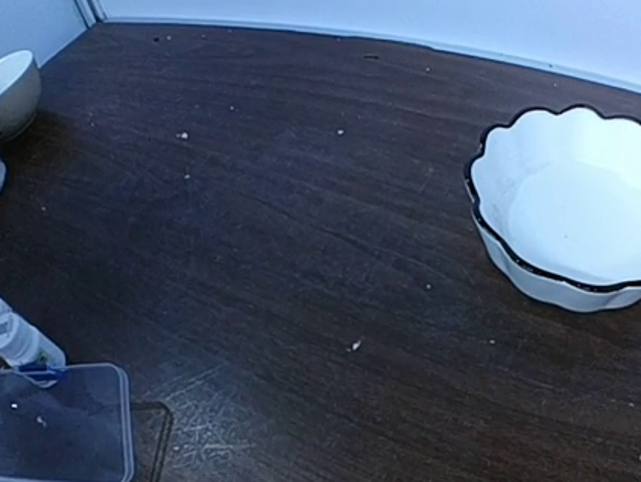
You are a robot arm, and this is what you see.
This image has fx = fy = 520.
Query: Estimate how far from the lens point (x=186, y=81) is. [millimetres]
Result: 490 millimetres
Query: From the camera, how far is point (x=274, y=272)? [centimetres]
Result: 31.6 centimetres
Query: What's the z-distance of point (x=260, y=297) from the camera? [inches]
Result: 12.1 inches
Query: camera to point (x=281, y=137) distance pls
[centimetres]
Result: 39.9 centimetres
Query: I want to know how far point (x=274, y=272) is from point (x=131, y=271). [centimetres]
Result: 10.7 centimetres
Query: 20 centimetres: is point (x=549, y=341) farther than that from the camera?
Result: Yes
